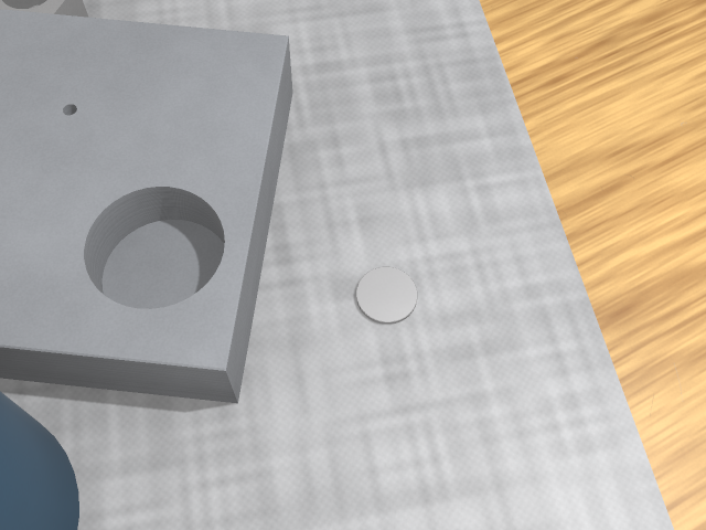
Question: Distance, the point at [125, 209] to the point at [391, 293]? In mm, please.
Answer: ~89 mm

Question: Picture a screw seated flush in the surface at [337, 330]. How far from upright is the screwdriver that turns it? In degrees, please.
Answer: ~0 degrees

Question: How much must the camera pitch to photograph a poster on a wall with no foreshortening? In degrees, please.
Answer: ~63 degrees

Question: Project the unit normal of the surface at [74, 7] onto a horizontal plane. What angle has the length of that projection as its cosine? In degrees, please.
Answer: ~0 degrees

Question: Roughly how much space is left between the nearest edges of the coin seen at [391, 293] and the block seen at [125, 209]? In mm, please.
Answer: ~33 mm

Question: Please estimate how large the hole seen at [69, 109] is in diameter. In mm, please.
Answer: ~5 mm

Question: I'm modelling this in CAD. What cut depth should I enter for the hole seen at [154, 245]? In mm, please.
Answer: ~20 mm

